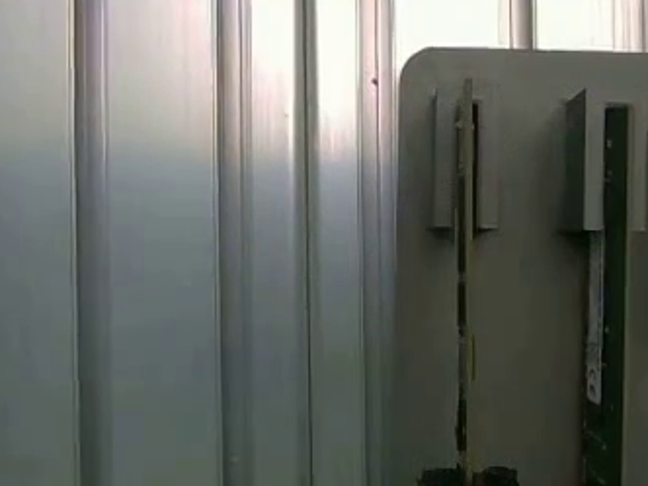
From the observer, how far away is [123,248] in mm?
222

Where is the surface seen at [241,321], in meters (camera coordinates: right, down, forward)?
(-0.022, 0.022, 0.219)

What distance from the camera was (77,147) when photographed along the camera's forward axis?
22.4 cm

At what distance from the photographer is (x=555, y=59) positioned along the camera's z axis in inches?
7.99

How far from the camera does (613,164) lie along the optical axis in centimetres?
17.9

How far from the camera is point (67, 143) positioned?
0.224m

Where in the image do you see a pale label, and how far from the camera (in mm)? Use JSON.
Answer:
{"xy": [596, 309], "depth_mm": 189}

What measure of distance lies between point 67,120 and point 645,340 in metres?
0.170

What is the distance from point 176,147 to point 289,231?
0.039 metres

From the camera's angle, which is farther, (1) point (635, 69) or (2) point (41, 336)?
(2) point (41, 336)

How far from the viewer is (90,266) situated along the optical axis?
22.4 centimetres

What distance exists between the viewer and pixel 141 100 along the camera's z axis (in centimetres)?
22.2

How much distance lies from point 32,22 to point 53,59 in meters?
0.012

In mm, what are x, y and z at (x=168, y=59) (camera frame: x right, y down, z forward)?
(-43, -51, 221)

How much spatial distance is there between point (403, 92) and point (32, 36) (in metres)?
0.105

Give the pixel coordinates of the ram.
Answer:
[463, 285]

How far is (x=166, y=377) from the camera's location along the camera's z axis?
0.724 ft
